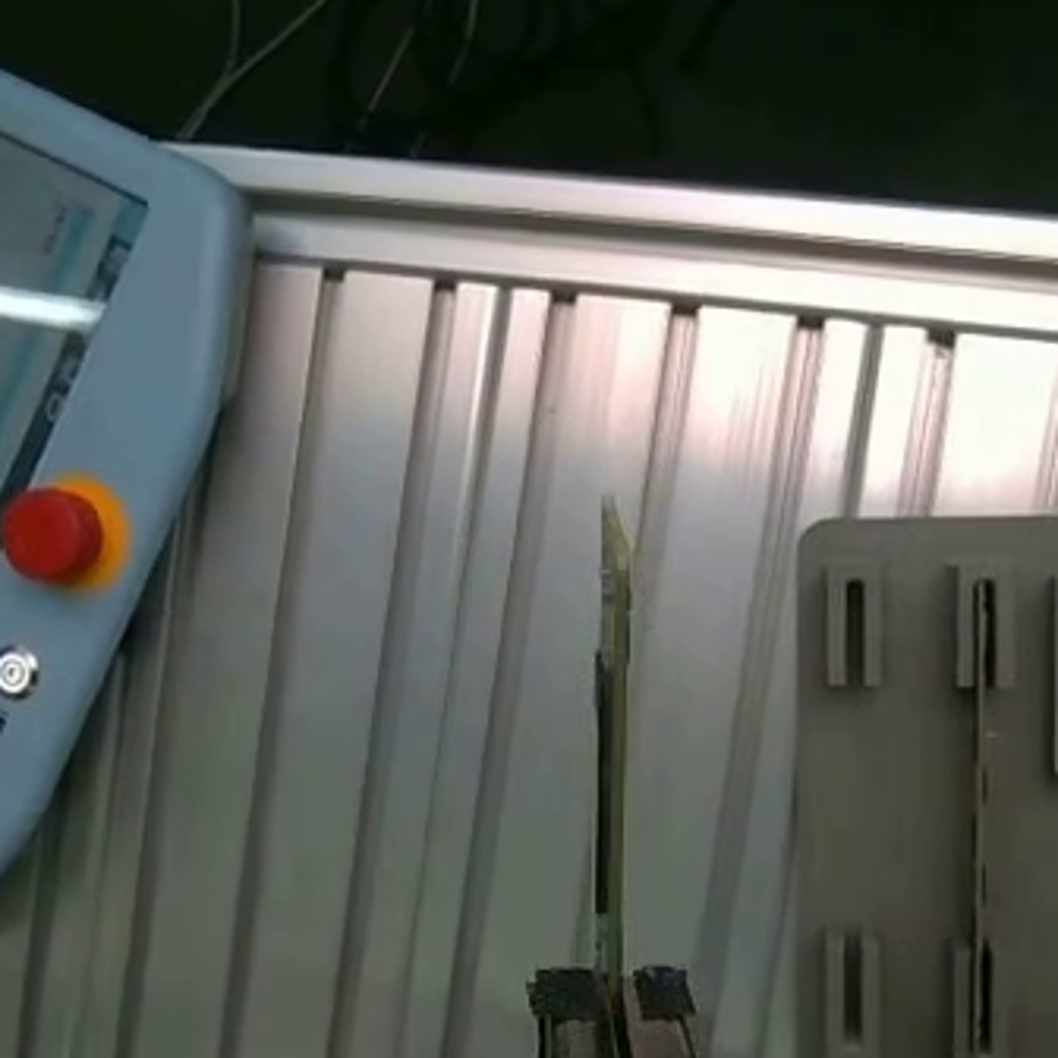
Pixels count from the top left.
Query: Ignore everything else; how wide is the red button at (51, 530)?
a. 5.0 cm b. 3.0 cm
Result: b. 3.0 cm
